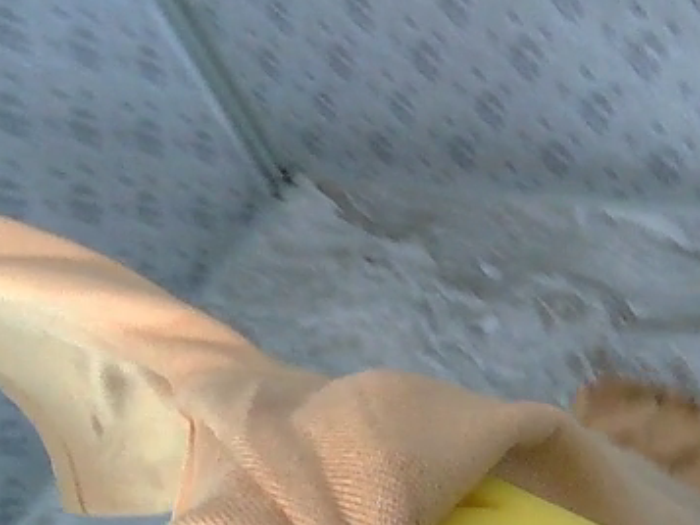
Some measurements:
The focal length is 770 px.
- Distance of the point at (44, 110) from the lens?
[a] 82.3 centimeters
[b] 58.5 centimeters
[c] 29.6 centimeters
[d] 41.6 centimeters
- a
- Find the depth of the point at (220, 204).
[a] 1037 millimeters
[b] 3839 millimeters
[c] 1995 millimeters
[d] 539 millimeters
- a
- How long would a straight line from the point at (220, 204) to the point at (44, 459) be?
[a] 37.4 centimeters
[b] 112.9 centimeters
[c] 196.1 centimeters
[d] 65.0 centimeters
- a
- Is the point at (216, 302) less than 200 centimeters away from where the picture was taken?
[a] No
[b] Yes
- b
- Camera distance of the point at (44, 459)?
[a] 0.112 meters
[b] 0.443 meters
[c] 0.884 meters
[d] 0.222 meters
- c
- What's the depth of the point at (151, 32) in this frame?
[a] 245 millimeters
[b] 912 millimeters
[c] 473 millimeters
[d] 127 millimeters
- b
